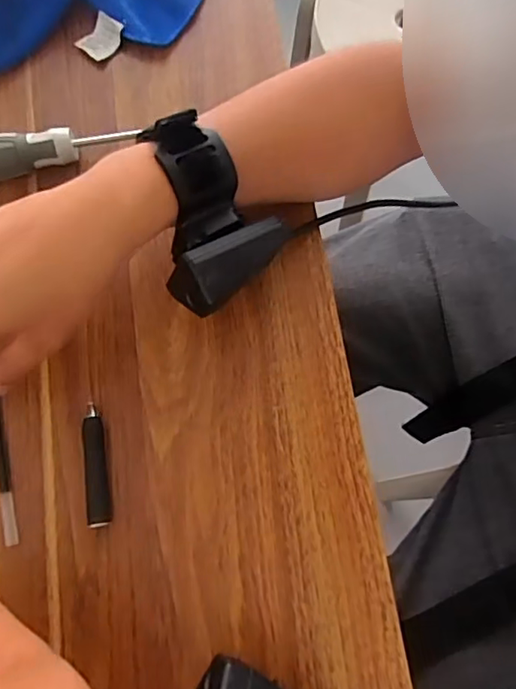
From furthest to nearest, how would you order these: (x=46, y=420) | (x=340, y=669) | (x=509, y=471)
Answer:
(x=509, y=471) → (x=46, y=420) → (x=340, y=669)

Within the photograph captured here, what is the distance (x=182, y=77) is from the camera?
390mm

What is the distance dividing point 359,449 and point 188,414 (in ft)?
0.322

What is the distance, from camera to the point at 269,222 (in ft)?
1.047

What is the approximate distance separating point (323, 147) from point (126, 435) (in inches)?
7.96

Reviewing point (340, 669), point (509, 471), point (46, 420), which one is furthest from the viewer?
point (509, 471)

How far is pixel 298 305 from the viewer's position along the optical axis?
343mm

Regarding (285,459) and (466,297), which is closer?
(285,459)

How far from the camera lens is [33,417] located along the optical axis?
330mm

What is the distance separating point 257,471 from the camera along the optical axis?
1.048ft

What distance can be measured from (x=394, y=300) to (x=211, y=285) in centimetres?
27.2

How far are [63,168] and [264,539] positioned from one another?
259mm

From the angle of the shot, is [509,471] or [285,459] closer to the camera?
[285,459]

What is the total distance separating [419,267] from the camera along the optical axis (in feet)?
1.701

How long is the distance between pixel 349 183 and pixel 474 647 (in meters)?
0.365

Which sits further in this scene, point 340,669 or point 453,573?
point 453,573

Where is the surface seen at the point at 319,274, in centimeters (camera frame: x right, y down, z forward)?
(3.9, -4.4, 34.7)

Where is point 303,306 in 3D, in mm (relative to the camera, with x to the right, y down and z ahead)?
(28, -24, 343)

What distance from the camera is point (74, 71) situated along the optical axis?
394 mm

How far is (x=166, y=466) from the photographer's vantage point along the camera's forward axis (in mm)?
321

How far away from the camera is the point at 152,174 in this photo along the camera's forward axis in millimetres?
274

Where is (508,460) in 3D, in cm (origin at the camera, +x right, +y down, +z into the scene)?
(21.0, 9.5, 47.3)

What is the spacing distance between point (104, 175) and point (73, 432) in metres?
0.146
